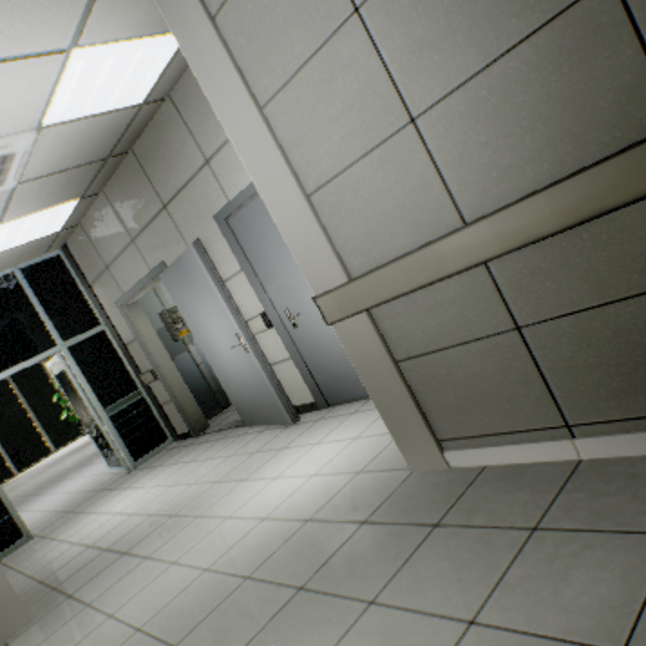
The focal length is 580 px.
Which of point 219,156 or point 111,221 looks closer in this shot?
point 219,156

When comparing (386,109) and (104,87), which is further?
(104,87)

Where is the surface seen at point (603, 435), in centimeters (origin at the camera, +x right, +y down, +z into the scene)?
(116, 47, 246)

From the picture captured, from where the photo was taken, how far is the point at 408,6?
225cm

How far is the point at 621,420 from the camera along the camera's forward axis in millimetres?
2396

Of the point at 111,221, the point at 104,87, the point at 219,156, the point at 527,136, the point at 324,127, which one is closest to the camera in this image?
the point at 527,136

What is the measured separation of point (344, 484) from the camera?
3.65 metres

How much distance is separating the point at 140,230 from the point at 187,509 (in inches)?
132

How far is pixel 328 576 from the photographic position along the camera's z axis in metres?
2.67

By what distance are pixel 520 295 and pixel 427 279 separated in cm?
41

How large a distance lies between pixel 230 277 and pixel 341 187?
10.7 ft

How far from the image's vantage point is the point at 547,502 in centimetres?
238

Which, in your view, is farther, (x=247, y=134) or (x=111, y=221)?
(x=111, y=221)

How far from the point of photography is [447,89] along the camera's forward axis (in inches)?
90.1

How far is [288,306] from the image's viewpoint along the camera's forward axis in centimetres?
546

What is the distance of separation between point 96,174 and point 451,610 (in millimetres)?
5776

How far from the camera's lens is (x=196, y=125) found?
17.2 ft

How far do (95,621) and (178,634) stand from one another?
1.04m

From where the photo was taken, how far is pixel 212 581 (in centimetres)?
323

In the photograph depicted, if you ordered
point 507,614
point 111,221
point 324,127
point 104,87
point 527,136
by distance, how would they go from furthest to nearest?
1. point 111,221
2. point 104,87
3. point 324,127
4. point 527,136
5. point 507,614

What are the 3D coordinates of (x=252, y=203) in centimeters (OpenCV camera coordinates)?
(-64, -105, 518)

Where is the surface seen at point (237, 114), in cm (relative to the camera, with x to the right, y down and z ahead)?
(-45, -107, 302)

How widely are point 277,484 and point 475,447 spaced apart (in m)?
1.84
